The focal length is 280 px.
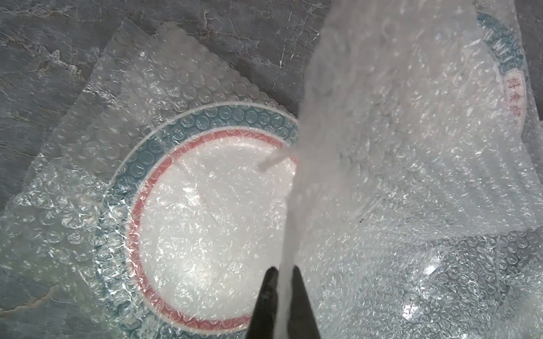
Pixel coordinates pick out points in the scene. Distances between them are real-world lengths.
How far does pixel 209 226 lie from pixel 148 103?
0.11 m

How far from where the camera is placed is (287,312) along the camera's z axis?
7.7 centimetres

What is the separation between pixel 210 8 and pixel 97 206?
17.2cm

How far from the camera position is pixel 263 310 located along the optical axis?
7.8 centimetres

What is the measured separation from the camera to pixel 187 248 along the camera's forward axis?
24.1 cm

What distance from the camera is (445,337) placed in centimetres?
31.0

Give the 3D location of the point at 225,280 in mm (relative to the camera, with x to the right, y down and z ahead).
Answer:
(-40, 89, 255)

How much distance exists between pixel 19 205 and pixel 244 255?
0.555 feet

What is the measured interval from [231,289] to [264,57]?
0.19m

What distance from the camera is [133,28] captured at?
0.21 meters

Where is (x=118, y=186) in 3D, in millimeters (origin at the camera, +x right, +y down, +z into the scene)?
(-117, 11, 221)

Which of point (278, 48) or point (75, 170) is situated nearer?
point (75, 170)

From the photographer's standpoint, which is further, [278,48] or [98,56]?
[278,48]

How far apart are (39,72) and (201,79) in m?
0.11

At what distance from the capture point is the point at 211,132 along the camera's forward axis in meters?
0.23

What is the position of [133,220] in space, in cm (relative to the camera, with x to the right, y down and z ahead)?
(-10.8, 3.6, 22.6)

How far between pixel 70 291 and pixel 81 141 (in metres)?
0.11

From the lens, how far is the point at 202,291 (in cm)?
25.0

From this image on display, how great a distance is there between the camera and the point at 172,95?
0.22m

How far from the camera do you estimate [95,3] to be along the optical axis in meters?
0.20
